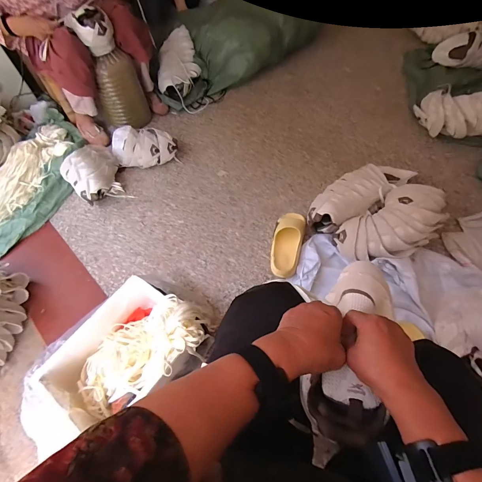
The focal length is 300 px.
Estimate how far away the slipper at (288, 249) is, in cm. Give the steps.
Opposite edges: (294, 213), (278, 278)
Physical span parallel to the image plane ≈ 22.5 cm
Apparent span = √((294 − 278)² + (278 − 213)²) = 67 px
Distance = focal length × physical span ÷ apparent span = 300 × 22.5 ÷ 67 = 100.7 cm
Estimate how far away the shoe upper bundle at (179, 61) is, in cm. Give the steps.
Opposite edges: (184, 25), (180, 96)
Physical span parallel to the image plane ≈ 35.3 cm
Apparent span = √((184 − 180)² + (96 − 25)²) = 71 px
Distance = focal length × physical span ÷ apparent span = 300 × 35.3 ÷ 71 = 149.2 cm
